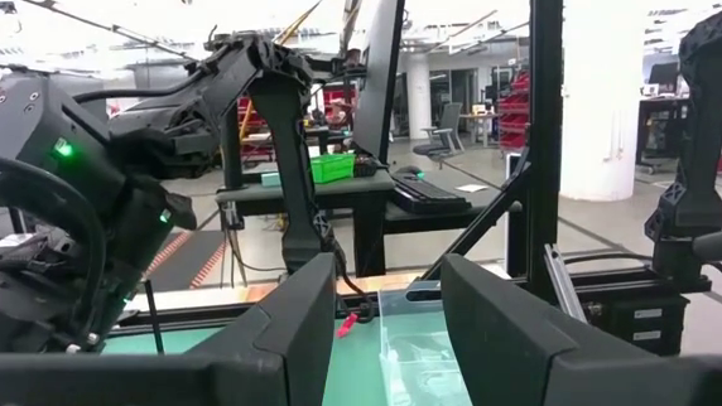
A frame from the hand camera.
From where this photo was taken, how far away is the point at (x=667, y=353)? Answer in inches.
27.1in.
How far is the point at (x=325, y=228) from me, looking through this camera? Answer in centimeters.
62.8cm.
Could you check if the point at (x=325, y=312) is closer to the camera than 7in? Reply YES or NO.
YES.
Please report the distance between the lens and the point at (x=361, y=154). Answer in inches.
46.5in.
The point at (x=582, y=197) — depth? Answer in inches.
157.1in.
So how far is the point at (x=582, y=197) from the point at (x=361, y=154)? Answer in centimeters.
353.3cm.
